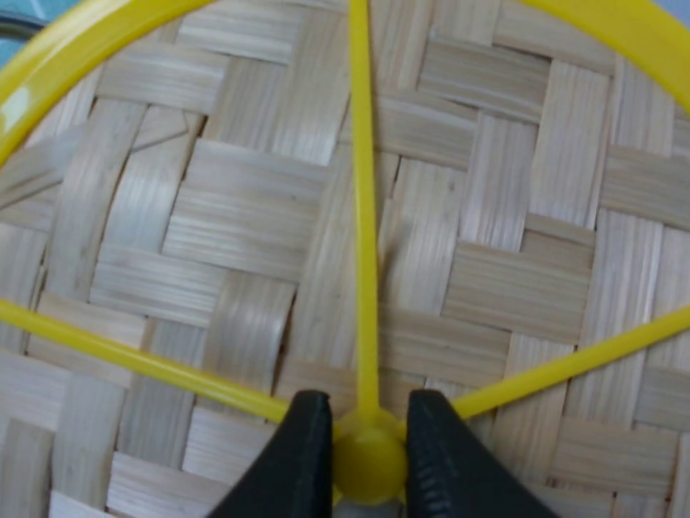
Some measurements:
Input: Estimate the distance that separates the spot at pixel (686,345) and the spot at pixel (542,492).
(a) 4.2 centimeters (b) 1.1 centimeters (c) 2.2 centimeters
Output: a
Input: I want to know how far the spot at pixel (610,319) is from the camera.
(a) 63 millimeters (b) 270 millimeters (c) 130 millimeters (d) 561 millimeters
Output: c
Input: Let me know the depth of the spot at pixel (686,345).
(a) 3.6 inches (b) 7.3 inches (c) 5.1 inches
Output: c
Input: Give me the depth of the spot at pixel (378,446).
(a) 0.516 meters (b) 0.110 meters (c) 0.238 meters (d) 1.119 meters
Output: b
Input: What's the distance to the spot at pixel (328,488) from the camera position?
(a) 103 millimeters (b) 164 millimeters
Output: a
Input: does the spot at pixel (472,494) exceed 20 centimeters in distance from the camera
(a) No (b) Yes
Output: a
